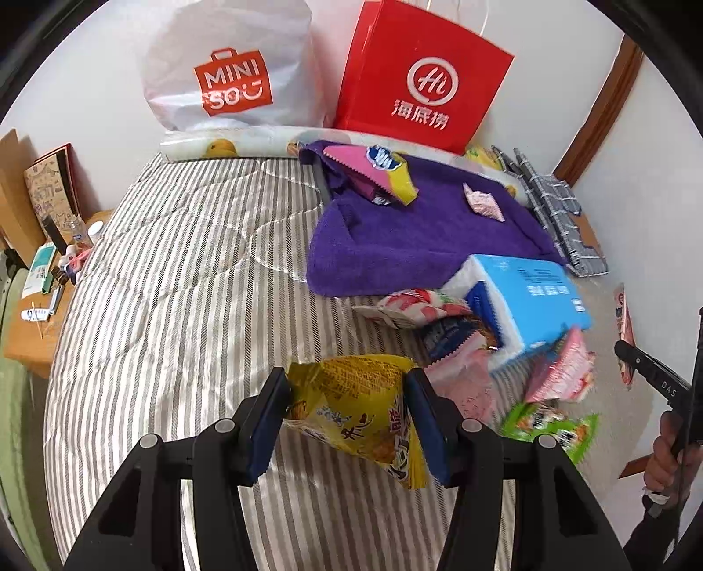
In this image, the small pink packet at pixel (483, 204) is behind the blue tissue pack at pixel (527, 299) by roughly 17 centimeters.
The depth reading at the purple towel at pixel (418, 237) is 27 centimeters.
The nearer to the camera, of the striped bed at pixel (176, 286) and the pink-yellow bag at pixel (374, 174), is the striped bed.
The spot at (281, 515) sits 11 centimeters from the camera.
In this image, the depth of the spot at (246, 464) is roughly 6 centimeters.
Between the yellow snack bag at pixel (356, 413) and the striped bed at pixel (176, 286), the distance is 17 centimeters.
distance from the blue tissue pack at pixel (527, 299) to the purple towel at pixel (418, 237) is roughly 14 centimeters
